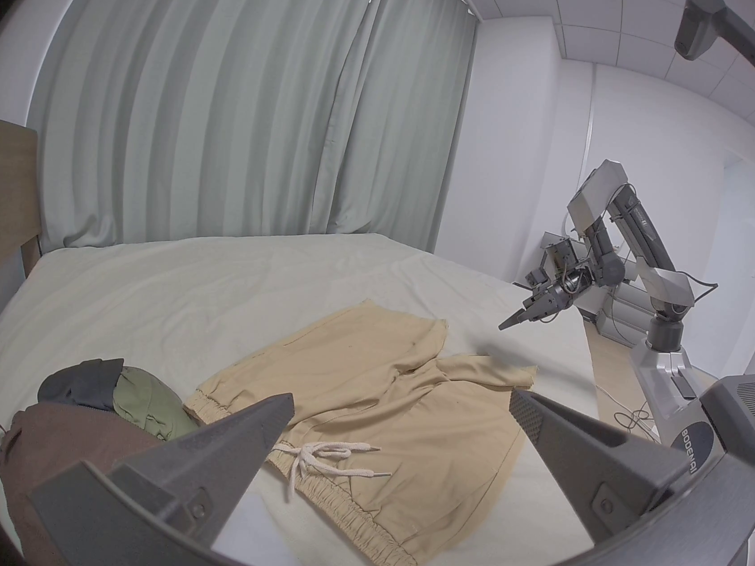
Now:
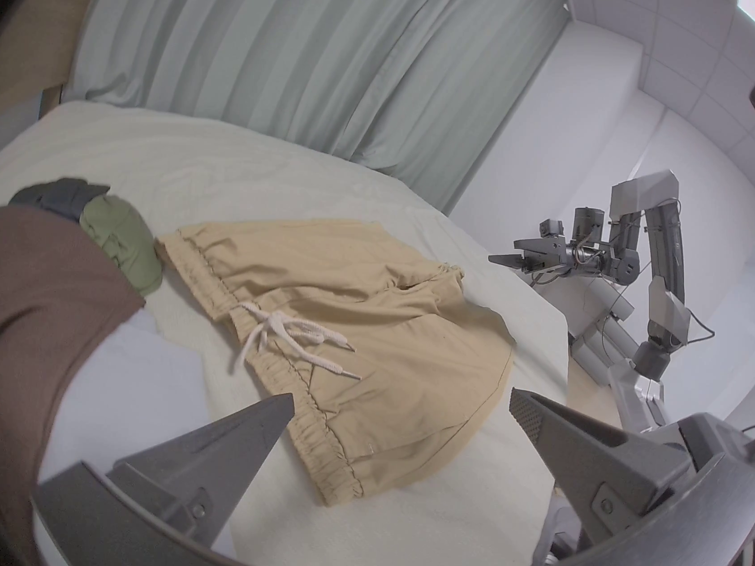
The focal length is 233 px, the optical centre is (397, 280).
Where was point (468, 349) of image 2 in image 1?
[483, 402]
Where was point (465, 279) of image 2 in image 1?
[466, 323]
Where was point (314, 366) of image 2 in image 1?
[350, 476]
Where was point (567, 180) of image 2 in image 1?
[531, 174]
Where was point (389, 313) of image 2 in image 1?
[401, 403]
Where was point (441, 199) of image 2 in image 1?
[422, 235]
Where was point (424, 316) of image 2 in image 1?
[435, 389]
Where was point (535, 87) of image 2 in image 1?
[470, 99]
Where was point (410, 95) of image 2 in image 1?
[361, 153]
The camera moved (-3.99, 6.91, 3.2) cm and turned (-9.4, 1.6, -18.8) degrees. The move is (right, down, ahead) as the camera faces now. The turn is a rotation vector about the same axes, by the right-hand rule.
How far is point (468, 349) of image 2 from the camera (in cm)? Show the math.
Same point in image 1: (483, 402)
Lens distortion: too large to triangulate
Depth by eye ≈ 34.0 cm
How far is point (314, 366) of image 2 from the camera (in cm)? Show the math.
Same point in image 1: (350, 476)
Lens distortion: too large to triangulate
Depth by eye ≈ 19.2 cm
